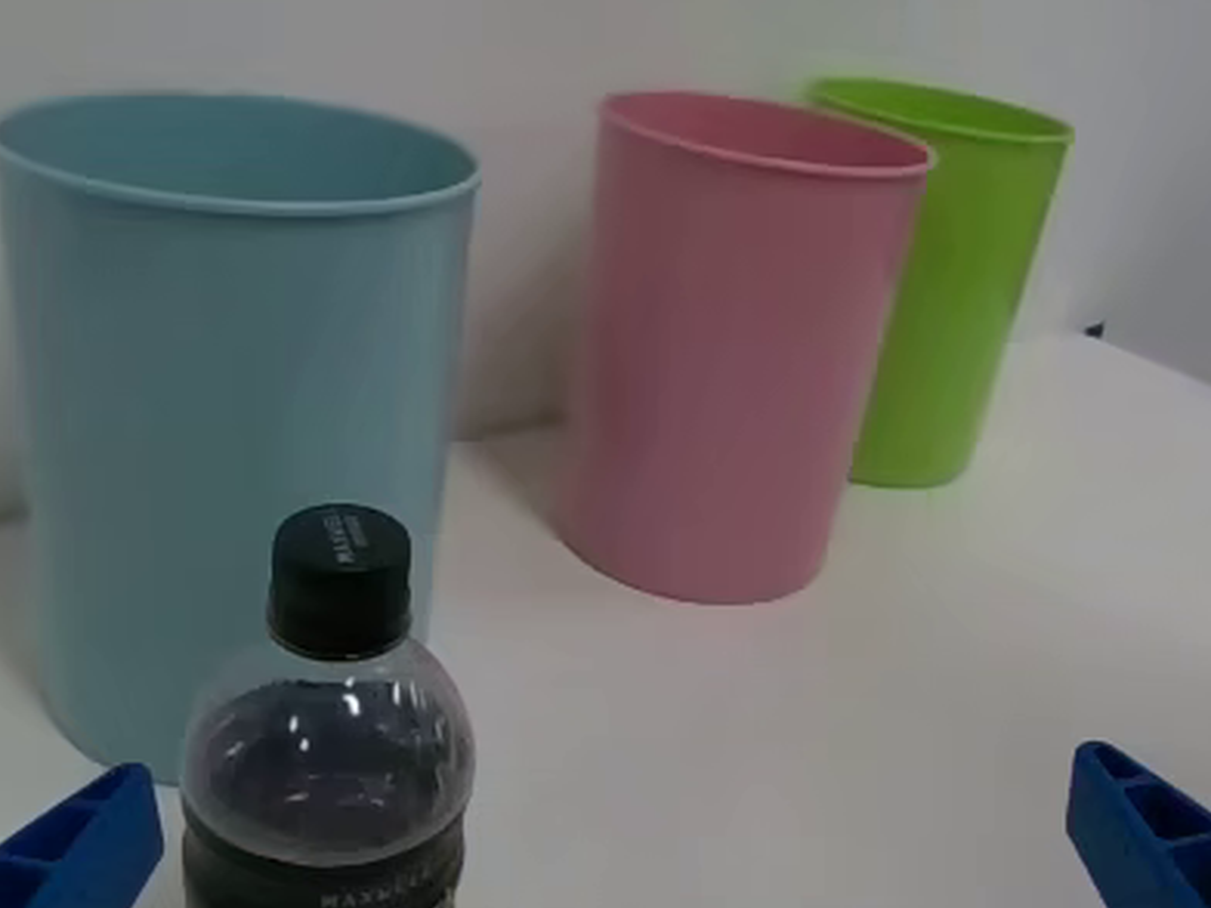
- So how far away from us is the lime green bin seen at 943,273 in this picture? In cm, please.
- 68 centimetres
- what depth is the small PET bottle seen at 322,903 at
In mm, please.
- 267 millimetres
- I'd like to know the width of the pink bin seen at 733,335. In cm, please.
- 14 centimetres
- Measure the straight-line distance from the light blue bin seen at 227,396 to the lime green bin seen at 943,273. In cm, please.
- 44 centimetres
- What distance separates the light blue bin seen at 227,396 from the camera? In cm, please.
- 37 centimetres
